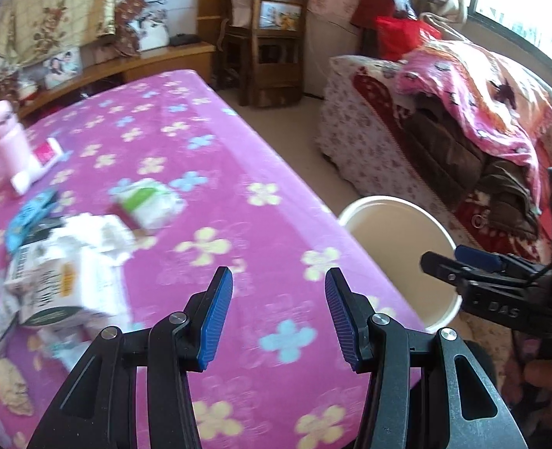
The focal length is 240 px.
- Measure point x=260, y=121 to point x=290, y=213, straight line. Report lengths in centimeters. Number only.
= 115.0
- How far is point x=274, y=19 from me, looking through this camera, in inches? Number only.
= 39.7
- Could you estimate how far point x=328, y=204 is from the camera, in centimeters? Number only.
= 90.5
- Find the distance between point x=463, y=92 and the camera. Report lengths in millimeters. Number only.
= 433
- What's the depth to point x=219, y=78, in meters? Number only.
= 1.468
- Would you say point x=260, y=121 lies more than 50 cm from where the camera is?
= Yes
